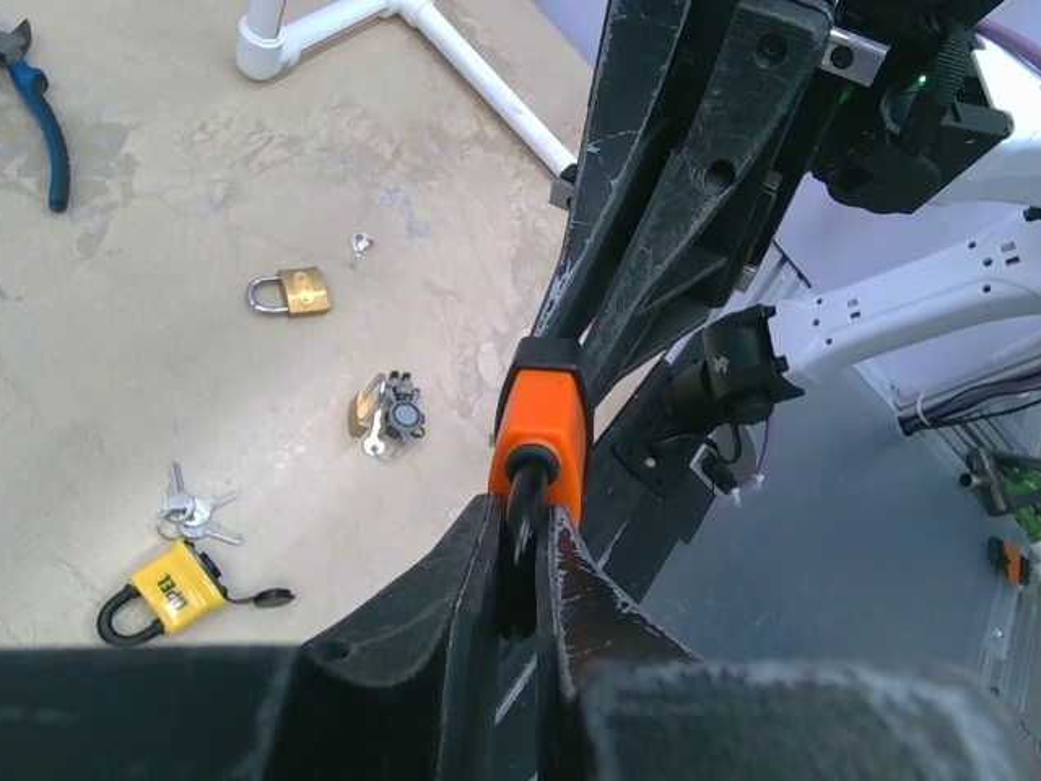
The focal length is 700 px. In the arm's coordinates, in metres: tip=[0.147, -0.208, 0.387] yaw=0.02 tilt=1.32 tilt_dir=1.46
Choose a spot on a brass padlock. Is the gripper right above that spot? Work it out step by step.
Brass padlock: pixel (301, 283)
Going straight down, the gripper lands at: (263, 654)
Gap right in the picture ≈ -0.021 m, after correcting for the viewing angle (in raw pixels, the point is right of the landing spot)
Gap up in the picture ≈ 0.264 m
Picture right, in the arm's axes = (cos(yaw), sin(yaw)) = (cos(0.02), sin(0.02)) = (1.000, 0.020)
Picture up, in the arm's axes = (-sin(yaw), cos(yaw)) = (-0.020, 1.000)
Move = gap right × picture right + gap up × picture up = -0.021 × (1.000, 0.020) + 0.264 × (-0.020, 1.000) = (-0.026, 0.264) m
Goal = tip + move = (0.147, -0.208) + (-0.026, 0.264) = (0.121, 0.056) m
Length of the move = √((-0.026)² + 0.264²) = 0.265 m
Lined up (within 0.02 m)? 0.265 ≥ 0.02, so no
